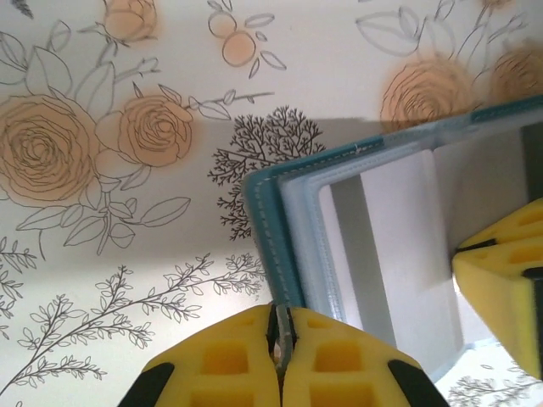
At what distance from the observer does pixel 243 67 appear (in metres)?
0.122

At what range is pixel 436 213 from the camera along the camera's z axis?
0.402ft

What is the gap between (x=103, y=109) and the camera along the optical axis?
0.119 m

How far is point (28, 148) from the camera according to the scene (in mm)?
118

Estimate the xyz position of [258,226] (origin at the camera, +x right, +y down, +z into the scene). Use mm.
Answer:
(-5, 8, 111)

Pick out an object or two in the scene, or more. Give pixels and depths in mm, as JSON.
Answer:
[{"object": "card holder", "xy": [273, 222], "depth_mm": 105}]

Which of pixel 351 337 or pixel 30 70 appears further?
pixel 30 70

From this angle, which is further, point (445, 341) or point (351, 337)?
point (445, 341)

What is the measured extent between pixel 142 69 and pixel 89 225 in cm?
6.2

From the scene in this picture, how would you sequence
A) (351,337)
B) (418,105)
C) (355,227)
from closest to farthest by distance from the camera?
(351,337)
(355,227)
(418,105)

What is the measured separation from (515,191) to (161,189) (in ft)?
0.450

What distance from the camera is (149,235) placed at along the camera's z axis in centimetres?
12.8

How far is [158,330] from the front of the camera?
0.134m

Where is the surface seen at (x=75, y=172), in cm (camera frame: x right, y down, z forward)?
(-7.4, -1.2, 12.1)

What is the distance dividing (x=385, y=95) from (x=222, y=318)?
0.111 meters

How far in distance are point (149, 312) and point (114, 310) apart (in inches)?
0.55

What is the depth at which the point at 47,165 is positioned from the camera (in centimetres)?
12.0

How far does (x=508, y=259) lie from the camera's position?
10.4 cm
